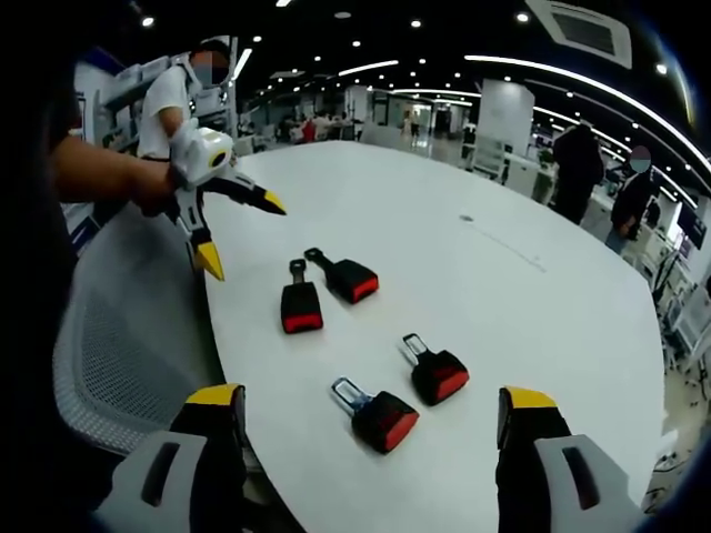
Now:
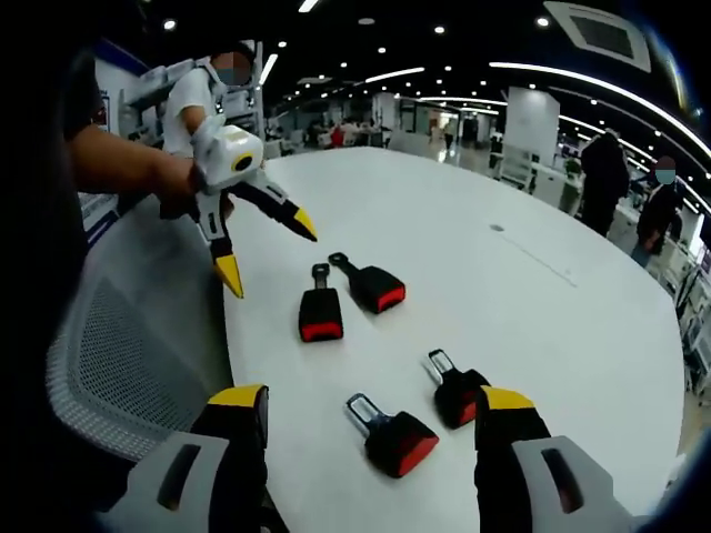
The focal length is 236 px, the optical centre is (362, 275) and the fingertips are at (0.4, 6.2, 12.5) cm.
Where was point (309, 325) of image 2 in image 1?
[291, 318]
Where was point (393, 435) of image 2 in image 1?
[377, 413]
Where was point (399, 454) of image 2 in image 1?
[384, 431]
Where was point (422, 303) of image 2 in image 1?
[395, 292]
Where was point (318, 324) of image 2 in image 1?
[299, 316]
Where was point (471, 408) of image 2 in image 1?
[446, 384]
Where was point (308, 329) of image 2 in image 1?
[290, 321]
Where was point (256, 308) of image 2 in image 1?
[238, 302]
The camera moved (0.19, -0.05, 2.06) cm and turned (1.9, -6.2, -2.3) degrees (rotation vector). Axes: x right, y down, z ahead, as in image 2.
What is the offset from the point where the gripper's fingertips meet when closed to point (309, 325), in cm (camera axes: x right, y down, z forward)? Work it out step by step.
Match in image 1: (291, 318)
Lens distortion: small
With the camera's turn undone = (291, 318) rotated by (-1.9, 6.2, 2.3) degrees = (316, 323)
Shift in x = 316 - 309 = 7 px, too small to triangulate
Estimated depth: about 25.5 cm
Right of the camera: about -5.9 cm
Down from the camera: about 5.7 cm
From the fingertips = (right, down, depth) - fingertips = (-5.9, 5.7, 25.5) - (0.4, 6.2, 12.5) = (-6.3, -0.5, 13.0) cm
Between the fingers? no
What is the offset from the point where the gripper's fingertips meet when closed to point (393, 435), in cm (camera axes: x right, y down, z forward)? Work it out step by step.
Match in image 1: (377, 413)
Lens distortion: too large to triangulate
Estimated depth: about 16.1 cm
Right of the camera: about 2.6 cm
Down from the camera: about 13.2 cm
From the fingertips = (right, down, depth) - fingertips = (2.6, 13.2, 16.1) - (0.4, 6.2, 12.5) = (2.2, 7.0, 3.6) cm
Between the fingers? no
